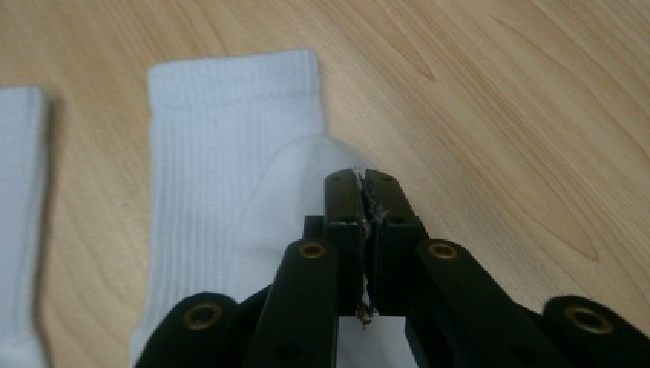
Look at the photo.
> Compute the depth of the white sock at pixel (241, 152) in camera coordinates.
137 millimeters.
